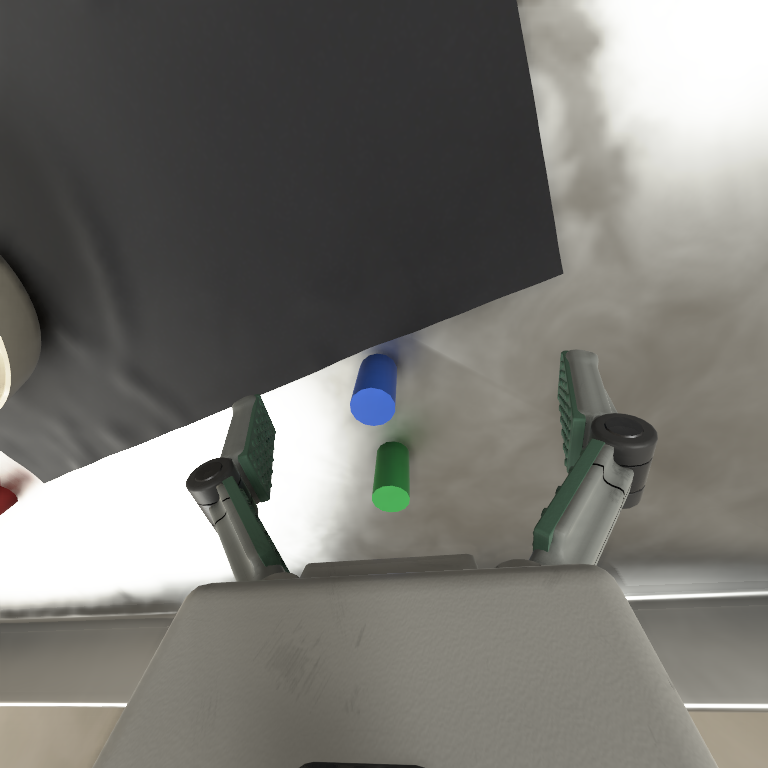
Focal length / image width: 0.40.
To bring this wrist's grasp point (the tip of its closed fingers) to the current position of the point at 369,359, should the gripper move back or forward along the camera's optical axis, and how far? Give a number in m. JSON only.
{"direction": "forward", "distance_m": 0.055}

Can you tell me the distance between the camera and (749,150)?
0.155 meters

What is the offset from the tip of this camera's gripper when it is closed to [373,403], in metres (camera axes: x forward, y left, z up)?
(0.026, 0.016, -0.006)

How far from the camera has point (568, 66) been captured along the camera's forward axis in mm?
144

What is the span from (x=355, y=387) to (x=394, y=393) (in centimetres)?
2.3

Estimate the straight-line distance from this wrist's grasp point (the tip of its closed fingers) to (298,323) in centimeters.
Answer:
9.4

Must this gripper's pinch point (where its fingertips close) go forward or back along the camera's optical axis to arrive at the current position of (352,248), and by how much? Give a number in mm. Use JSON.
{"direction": "forward", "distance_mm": 28}

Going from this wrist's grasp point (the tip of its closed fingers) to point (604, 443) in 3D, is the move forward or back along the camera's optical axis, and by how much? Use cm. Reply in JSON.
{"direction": "back", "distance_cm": 6.6}

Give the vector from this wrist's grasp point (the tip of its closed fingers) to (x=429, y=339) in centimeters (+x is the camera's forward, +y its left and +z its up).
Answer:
(5.3, -1.9, 3.4)

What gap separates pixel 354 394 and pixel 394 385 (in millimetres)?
28

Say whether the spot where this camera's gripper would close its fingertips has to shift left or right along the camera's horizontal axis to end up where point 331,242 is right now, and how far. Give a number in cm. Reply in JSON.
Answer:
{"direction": "left", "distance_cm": 3.9}

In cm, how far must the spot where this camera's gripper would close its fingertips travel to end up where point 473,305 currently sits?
7.8

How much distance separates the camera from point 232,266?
0.639 ft

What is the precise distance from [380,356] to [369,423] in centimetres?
4.8

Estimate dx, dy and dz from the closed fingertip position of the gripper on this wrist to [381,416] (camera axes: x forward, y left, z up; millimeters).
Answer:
(31, 11, -13)

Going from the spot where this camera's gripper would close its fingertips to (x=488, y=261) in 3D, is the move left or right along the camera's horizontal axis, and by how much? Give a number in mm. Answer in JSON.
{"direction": "right", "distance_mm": 49}

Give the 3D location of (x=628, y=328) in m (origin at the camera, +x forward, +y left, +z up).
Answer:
(0.200, -0.149, 0.034)

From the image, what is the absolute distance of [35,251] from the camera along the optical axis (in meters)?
0.197

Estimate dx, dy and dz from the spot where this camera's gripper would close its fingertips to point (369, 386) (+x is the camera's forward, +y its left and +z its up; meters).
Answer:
(0.023, 0.018, 0.004)

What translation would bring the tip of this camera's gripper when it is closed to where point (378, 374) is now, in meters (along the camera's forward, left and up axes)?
(0.036, 0.013, 0.011)
